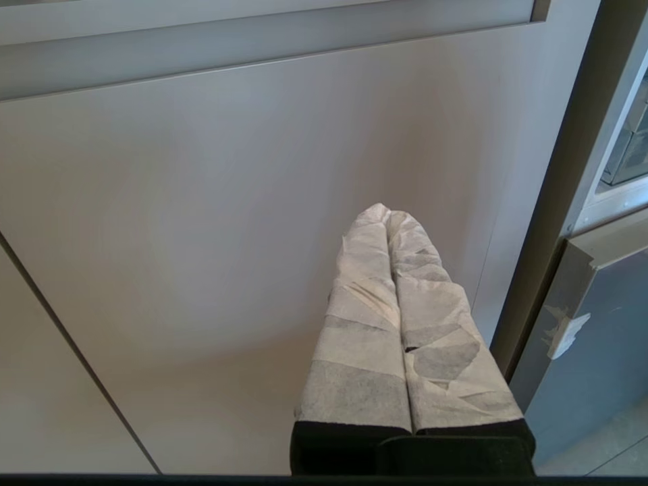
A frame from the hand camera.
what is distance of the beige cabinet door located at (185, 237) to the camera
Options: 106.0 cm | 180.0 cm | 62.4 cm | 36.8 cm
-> 36.8 cm
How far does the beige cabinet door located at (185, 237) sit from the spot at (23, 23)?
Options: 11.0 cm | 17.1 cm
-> 17.1 cm
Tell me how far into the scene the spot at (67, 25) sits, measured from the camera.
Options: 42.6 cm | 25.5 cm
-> 25.5 cm
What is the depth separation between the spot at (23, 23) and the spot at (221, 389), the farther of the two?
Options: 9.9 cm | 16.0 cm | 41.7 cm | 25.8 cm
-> 25.8 cm
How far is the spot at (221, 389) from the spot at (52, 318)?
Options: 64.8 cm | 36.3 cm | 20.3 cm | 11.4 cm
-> 20.3 cm
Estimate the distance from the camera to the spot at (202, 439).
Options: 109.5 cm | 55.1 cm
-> 55.1 cm
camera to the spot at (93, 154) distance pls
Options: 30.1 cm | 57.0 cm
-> 30.1 cm
